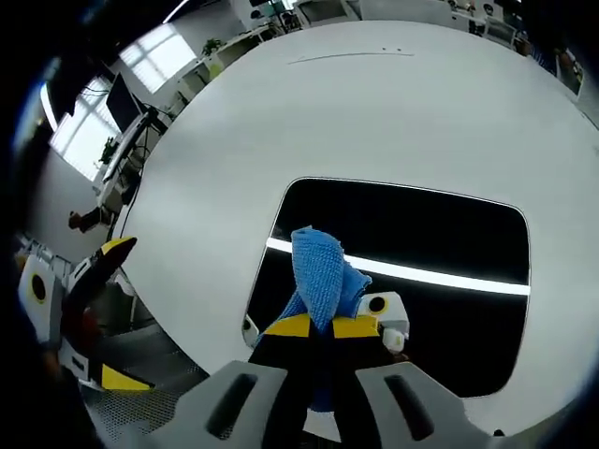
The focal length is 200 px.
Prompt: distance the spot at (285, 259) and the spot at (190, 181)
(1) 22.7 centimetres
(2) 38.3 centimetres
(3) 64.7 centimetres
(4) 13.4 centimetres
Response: (1)

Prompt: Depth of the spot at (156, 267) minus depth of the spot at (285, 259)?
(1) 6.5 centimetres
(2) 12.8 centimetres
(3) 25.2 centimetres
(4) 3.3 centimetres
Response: (1)

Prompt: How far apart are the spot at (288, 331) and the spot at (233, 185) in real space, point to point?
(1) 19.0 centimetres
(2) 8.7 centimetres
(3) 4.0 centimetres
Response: (1)

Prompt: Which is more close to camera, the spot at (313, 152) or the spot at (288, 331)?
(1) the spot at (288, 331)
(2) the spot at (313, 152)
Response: (1)

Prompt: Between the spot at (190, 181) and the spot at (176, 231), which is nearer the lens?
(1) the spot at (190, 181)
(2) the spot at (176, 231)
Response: (2)

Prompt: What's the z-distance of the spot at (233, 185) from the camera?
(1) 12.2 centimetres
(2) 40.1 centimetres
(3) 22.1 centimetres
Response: (3)

